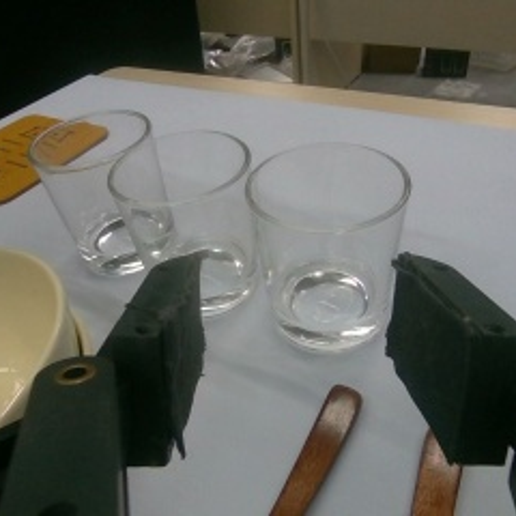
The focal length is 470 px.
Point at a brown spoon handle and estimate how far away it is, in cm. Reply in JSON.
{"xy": [437, 474], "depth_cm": 18.6}
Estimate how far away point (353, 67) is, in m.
2.164
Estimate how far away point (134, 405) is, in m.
0.075
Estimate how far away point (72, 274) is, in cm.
31.4
